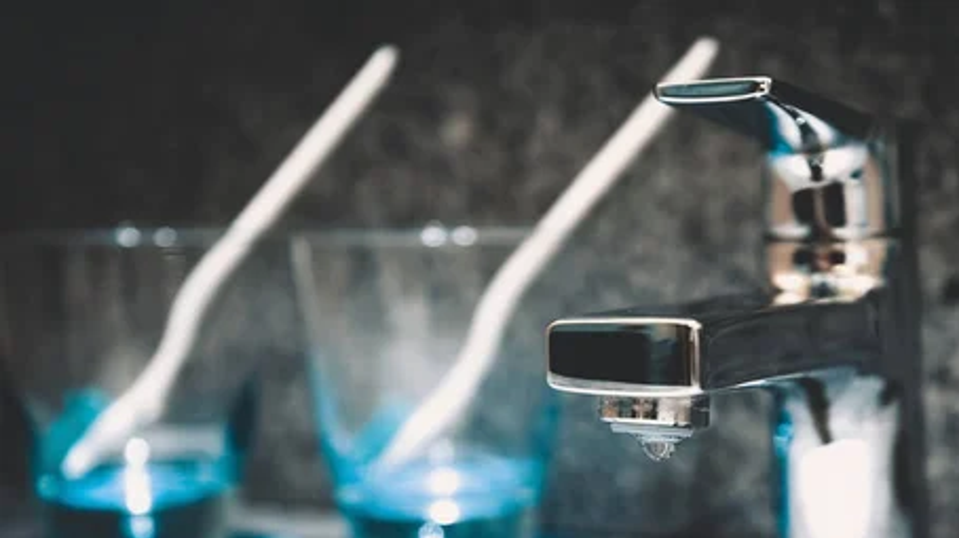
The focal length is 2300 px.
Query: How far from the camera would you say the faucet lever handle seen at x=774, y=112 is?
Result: Close to 0.566 m.
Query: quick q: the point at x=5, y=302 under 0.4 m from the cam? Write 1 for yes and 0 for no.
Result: 0
